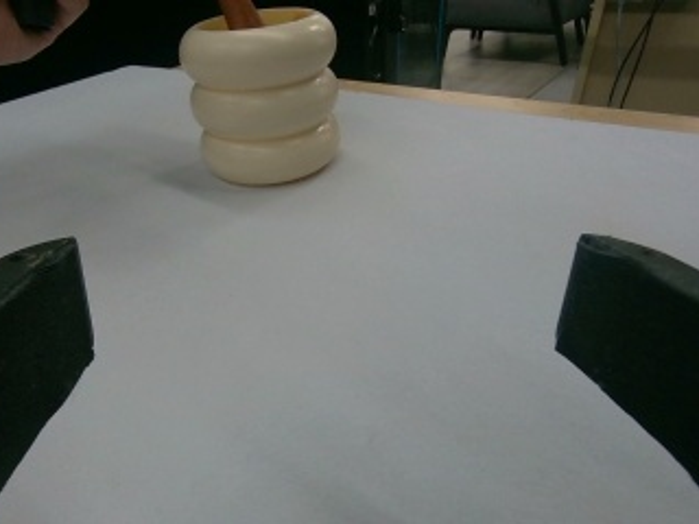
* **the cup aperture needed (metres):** 0.097
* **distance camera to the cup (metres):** 0.288
